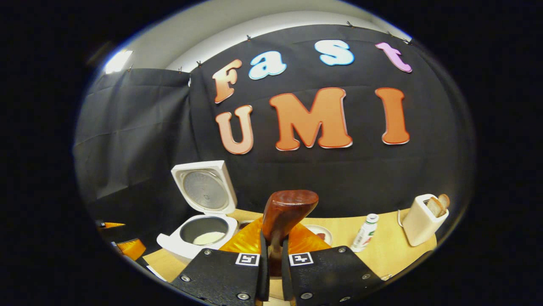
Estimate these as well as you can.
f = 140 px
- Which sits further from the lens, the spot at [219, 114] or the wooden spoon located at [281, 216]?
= spot at [219, 114]
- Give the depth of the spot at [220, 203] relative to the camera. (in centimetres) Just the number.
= 44
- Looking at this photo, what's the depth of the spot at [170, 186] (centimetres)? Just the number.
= 75
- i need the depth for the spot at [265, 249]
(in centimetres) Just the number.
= 7
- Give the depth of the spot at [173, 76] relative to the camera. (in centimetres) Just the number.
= 74
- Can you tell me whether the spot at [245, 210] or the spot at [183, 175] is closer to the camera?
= spot at [183, 175]
